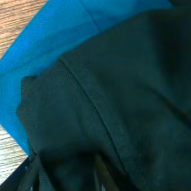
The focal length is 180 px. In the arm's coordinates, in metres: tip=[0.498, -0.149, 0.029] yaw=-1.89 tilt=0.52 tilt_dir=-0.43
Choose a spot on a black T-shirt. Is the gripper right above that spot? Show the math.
Black T-shirt: pixel (143, 98)
Going straight down, the gripper lands at: (69, 157)
Gap right in the image ≈ 0.048 m
Gap up in the image ≈ 0.037 m
Image right, in the arm's axes = (cos(yaw), sin(yaw)) = (cos(-1.89), sin(-1.89)) = (-0.314, -0.949)
Image up, in the arm's axes = (-sin(yaw), cos(yaw)) = (0.949, -0.314)
Move = gap right * image right + gap up * image up = 0.048 * (-0.314, -0.949) + 0.037 * (0.949, -0.314) = (0.020, -0.057) m
New position = tip + move = (0.498, -0.149) + (0.020, -0.057) = (0.518, -0.206) m
Distance to move = sqrt(0.020^2 + (-0.057)^2) = 0.060 m
Lined up (within 0.02 m)? 0.060 >= 0.02, so no
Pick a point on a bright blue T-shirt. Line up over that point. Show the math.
Bright blue T-shirt: pixel (40, 60)
Going straight down, the gripper lands at: (69, 157)
Gap right in the image ≈ -0.021 m
Gap up in the image ≈ 0.064 m
Image right, in the arm's axes = (cos(yaw), sin(yaw)) = (cos(-1.89), sin(-1.89)) = (-0.314, -0.949)
Image up, in the arm's axes = (-sin(yaw), cos(yaw)) = (0.949, -0.314)
Move = gap right * image right + gap up * image up = -0.021 * (-0.314, -0.949) + 0.064 * (0.949, -0.314) = (0.067, 0.000) m
New position = tip + move = (0.498, -0.149) + (0.067, 0.000) = (0.565, -0.149) m
Distance to move = sqrt(0.067^2 + 0.000^2) = 0.067 m
Lined up before the move (within 0.02 m)? 0.067 >= 0.02, so no
